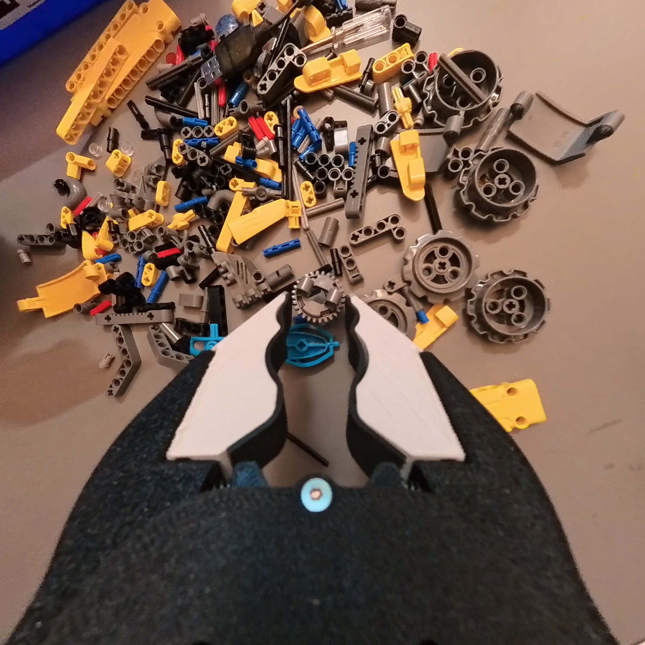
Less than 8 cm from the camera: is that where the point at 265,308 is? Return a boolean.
false
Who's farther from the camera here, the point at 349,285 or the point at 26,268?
point at 26,268
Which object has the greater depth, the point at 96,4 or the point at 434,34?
point at 96,4
